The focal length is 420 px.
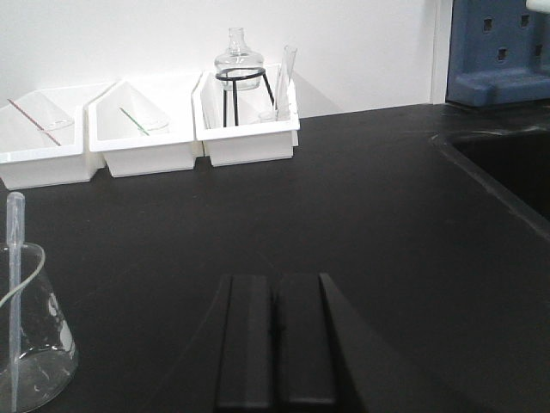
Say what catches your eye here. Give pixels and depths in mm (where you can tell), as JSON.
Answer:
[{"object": "glass flask", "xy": [34, 353]}, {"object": "black worktop", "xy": [361, 216], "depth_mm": 492}, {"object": "transparent chemical", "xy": [15, 285]}]

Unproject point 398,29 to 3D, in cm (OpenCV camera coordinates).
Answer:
(23.1, -30.8, 80.2)

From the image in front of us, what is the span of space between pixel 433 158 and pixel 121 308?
1.523 ft

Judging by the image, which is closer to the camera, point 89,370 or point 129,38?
point 89,370

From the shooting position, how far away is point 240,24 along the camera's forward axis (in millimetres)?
778

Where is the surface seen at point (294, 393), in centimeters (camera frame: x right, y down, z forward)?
(0.3, 3.5, 7.4)

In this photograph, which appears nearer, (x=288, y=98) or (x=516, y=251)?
(x=516, y=251)

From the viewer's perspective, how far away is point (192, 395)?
0.068 metres

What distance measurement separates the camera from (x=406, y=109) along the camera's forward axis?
841 mm

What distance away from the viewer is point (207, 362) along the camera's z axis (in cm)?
7.8

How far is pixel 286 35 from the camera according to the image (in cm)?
79.2

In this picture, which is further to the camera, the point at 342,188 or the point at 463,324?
the point at 342,188

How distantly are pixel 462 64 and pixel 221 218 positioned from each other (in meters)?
0.582

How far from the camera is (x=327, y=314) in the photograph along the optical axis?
0.097 meters

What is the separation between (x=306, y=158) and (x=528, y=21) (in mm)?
506

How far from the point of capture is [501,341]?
0.313 m

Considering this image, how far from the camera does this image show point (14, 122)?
681mm

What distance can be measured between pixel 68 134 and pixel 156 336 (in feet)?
1.594
